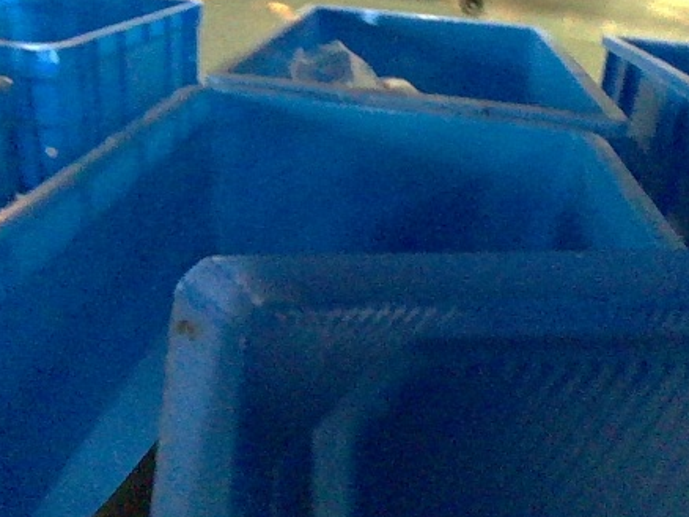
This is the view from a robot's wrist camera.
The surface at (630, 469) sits 0.12 meters from the camera.
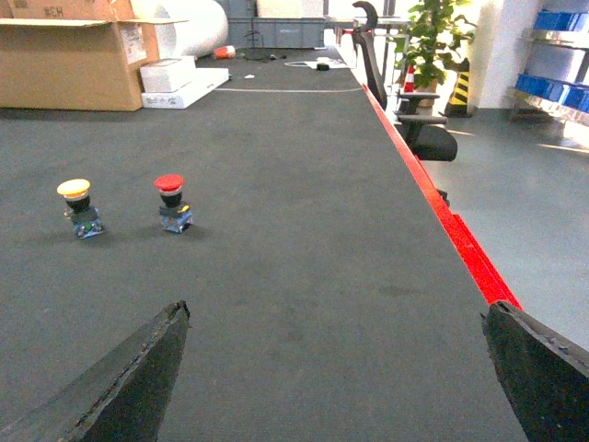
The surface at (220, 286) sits 0.44 meters from the camera.
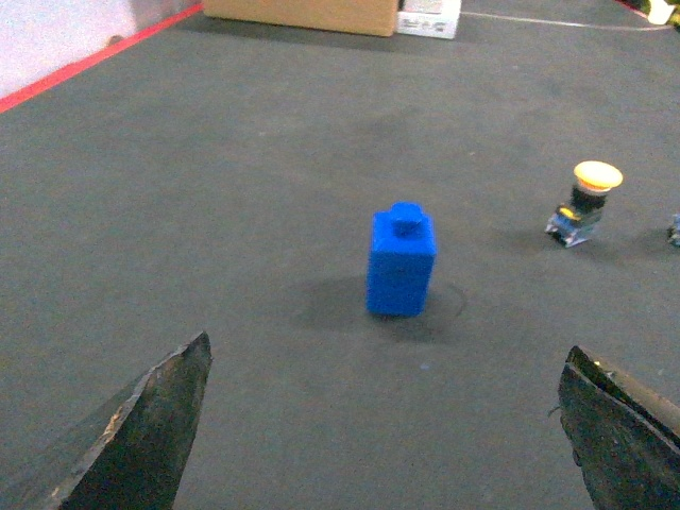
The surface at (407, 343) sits 0.34 meters from the camera.
